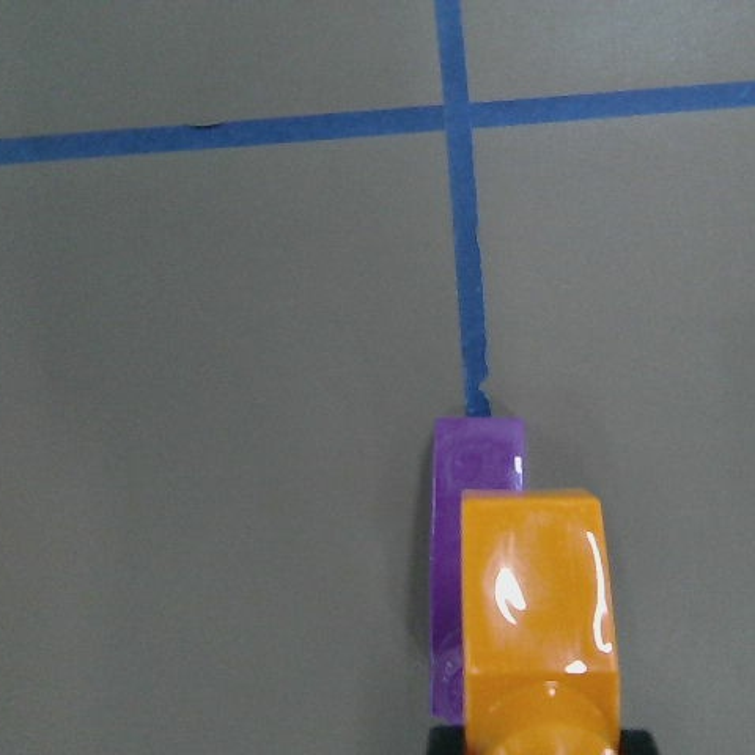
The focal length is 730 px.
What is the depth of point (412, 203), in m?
0.275
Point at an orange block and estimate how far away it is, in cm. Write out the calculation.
Location: (537, 598)
Opposite edges: (463, 622), (614, 622)
Size in pixels = 614 - 463 = 151 px
True size ~ 3.2 cm
Distance = focal length * true size / size in pixels = 730 * 3.2 / 151 = 15.5 cm
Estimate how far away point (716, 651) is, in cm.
26.6
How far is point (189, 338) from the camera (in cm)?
27.3
